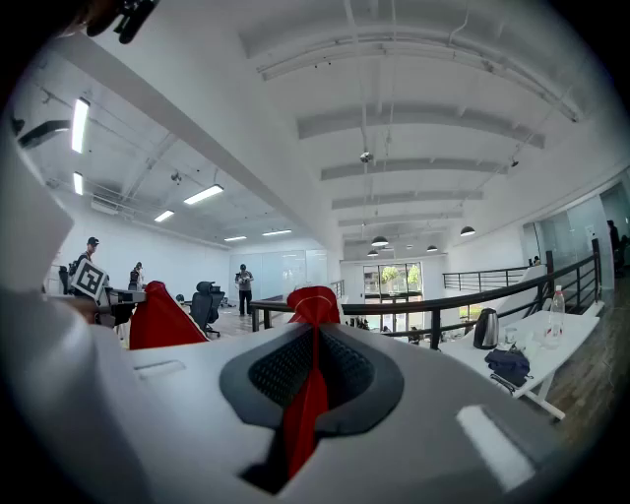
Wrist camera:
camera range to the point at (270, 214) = 579.5 centimeters
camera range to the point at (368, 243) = 719.0 centimeters
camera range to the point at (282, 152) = 178.7 centimeters
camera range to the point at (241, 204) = 485.1 centimeters
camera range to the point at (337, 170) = 345.1 centimeters
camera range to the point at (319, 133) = 211.3 centimeters
